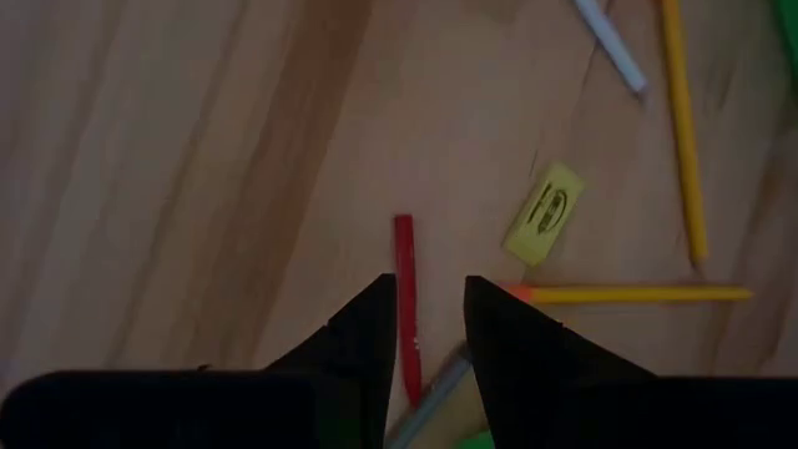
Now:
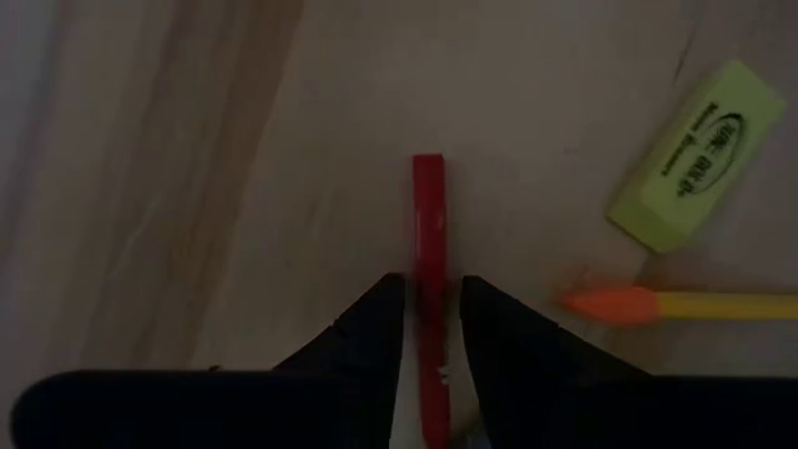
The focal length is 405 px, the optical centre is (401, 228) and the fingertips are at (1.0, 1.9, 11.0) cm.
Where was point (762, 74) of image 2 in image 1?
[573, 168]
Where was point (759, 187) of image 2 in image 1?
[580, 228]
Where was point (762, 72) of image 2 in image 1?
[573, 167]
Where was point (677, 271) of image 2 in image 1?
[542, 275]
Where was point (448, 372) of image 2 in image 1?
[419, 340]
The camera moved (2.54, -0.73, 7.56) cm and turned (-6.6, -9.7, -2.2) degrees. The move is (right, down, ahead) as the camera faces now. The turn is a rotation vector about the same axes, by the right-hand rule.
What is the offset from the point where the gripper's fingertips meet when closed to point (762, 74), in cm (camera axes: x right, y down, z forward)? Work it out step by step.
Same point in image 1: (573, 168)
Lens distortion: small
Corrected for the turn = (573, 168) rotated by (6.6, 9.7, 2.2) degrees = (670, 120)
Disparity in x = 670 − 762 = -92 px
Pixels from centre = 670 − 401 = 269 px
Depth = (focal length × move right − pixels from centre × move ahead) / disparity = (405 × 2.54 − 269 × 7.56) / (-92) = (1028.7 − 2033.64) / (-92) = -1004.94 / (-92) = 10.9 cm
Right of the camera = (x − centre x) × depth / focal length = (762 − 401) × 10.9 / 405 = 9.7 cm
Down from the camera = (y − centre y) × depth / focal length = (74 − 228) × 10.9 / 405 = -4.1 cm
Offset = (right, down, depth) − fingertips = (9.7, -4.1, 10.9) − (1.0, 1.9, 11.0) = (8.7, -6.0, -0.1) cm
Would closing now pinch that exact spot? no
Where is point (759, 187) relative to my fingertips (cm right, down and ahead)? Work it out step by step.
Same point in image 1: (580, 228)
Lens distortion: small
Corrected for the turn = (580, 228) rotated by (6.6, 9.7, 2.2) degrees = (672, 188)
Disparity in x = 672 − 759 = -87 px
Pixels from centre = 672 − 401 = 271 px
Depth = (focal length × move right − pixels from centre × move ahead) / disparity = (405 × 2.54 − 271 × 7.56) / (-87) = (1028.7 − 2048.76) / (-87) = -1020.06 / (-87) = 11.7 cm
Right of the camera ≈ 10.5 cm
Down from the camera ≈ -1.2 cm
Offset = (right, down, depth) − fingertips = (10.5, -1.2, 11.7) − (1.0, 1.9, 11.0) = (9.5, -3.1, 0.7) cm
Would closing now pinch that exact spot? no
